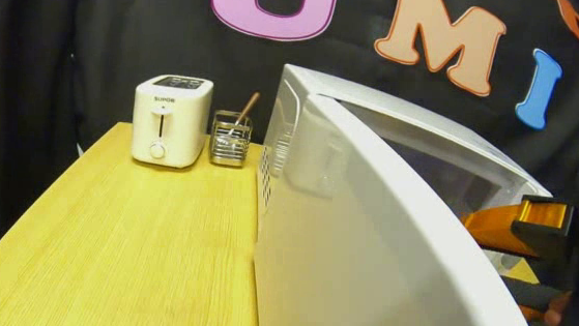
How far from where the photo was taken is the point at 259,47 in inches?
29.41

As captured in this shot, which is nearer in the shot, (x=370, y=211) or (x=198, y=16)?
(x=370, y=211)

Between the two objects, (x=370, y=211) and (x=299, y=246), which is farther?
(x=299, y=246)

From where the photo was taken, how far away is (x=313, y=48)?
74.4cm

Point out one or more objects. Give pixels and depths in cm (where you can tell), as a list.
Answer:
- wire holder [230,141]
- white toaster [170,120]: 55.6 cm

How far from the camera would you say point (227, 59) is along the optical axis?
2.497 feet

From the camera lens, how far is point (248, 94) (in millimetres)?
801

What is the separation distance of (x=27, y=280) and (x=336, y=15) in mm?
811

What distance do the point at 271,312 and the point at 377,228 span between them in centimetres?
18.3

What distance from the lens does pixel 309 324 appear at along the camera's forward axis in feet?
0.67

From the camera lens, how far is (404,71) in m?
0.76

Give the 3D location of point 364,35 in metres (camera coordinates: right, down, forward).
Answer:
(0.196, -0.345, 0.722)

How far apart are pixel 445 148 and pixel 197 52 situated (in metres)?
0.61

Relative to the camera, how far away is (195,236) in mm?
431

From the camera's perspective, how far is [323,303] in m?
0.20

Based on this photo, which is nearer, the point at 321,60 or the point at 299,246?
the point at 299,246

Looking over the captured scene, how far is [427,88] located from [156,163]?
66.8 centimetres

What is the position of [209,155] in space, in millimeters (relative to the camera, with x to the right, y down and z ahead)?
(-167, -19, 695)
